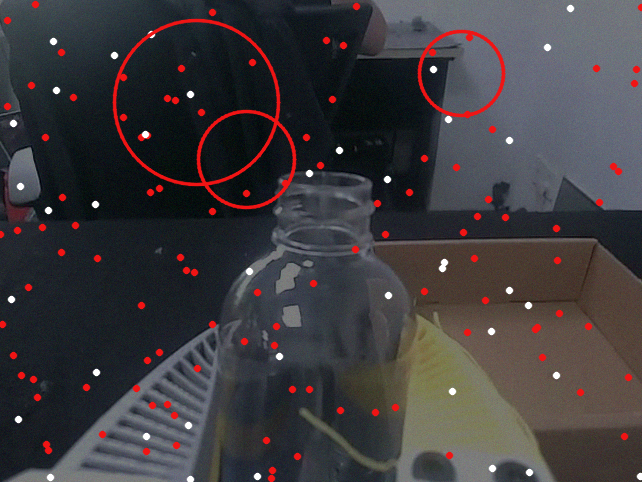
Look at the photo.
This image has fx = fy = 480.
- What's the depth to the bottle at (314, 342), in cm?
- The camera is 9.0 cm from the bottle at (314, 342).
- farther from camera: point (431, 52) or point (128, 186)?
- Point (431, 52) is the farther one.
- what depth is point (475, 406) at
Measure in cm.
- Its depth is about 9.3 cm.
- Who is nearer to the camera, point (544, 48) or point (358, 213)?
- Point (358, 213) sits closer.
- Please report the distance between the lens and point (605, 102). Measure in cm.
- 126.0 cm.
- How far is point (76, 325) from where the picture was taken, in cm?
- 44.5 cm from the camera.
